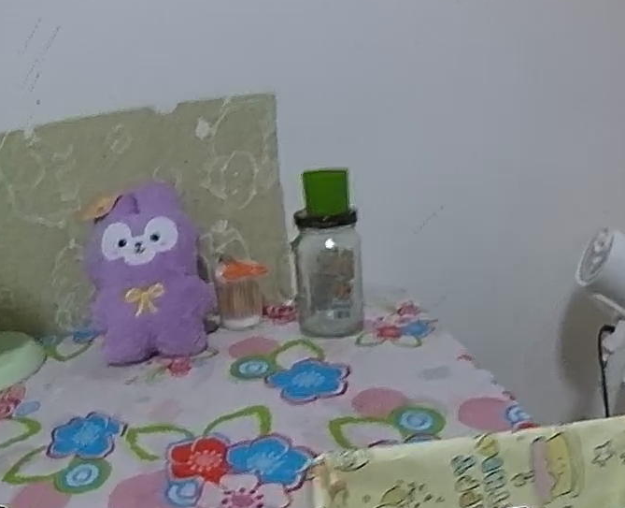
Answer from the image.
Prompt: Point <96, 246> is further than point <125, 410> by how much? [millimeters] Digits only.
Response: 136

Prompt: Point <491, 367> is further than point <334, 322> by how much? [millimeters] Digits only.
Response: 221

Prompt: Point <532, 261> is further than point <184, 191> by how much? [millimeters] Digits only.
Response: 111

Prompt: depth from camera for point <583, 144>
[millimeters] Digits only.
Response: 813

Prompt: Compute the norm of the vector from point <532, 261> to point <491, 367>. [millimeters] Digits only.
Response: 177

